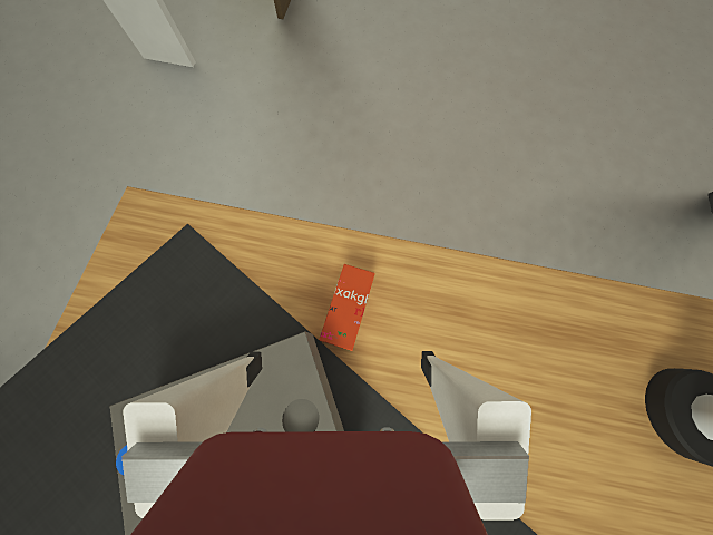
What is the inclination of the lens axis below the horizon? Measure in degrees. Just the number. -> 73
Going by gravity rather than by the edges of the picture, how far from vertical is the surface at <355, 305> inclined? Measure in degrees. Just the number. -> 90
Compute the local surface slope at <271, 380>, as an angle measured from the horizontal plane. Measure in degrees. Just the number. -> 0
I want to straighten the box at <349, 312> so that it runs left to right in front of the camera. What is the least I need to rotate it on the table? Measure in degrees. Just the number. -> 73
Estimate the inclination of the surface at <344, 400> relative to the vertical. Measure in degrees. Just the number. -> 90
